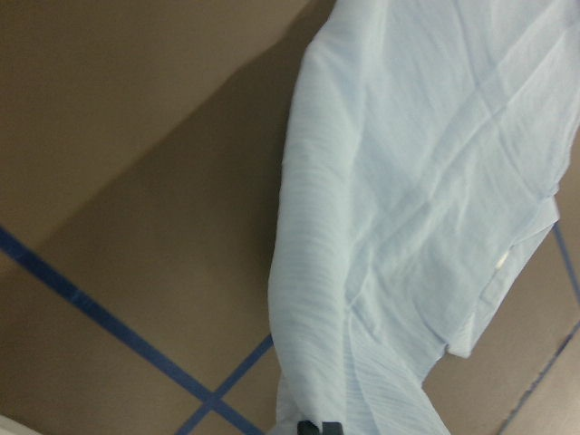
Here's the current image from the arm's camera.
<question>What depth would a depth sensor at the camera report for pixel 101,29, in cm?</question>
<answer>24.3 cm</answer>
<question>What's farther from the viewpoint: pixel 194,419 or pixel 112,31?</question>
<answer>pixel 194,419</answer>
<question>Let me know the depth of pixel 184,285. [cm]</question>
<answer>29.6 cm</answer>
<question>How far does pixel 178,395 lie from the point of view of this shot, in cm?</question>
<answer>31.2 cm</answer>
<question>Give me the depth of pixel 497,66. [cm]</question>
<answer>40.4 cm</answer>
